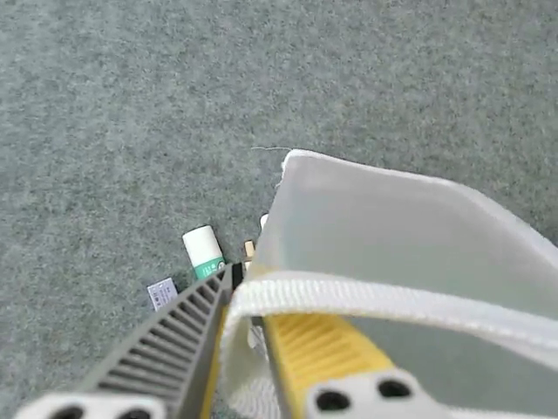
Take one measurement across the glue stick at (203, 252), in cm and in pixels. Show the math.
Physical size ≈ 2.0 cm
Edge pixels: (189, 258), (219, 246)
Apparent size = √((219 − 189)² + (258 − 246)²) = 32 px
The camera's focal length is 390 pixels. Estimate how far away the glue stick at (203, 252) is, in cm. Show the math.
Depth = focal length × physical size / apparent size = 390 × 2.0 / 32 = 24.4 cm
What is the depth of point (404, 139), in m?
0.31
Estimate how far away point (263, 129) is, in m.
0.29
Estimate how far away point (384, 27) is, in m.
0.33
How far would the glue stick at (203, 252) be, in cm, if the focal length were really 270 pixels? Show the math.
Depth = focal length × physical size / apparent size = 270 × 2.0 / 32 = 16.9 cm
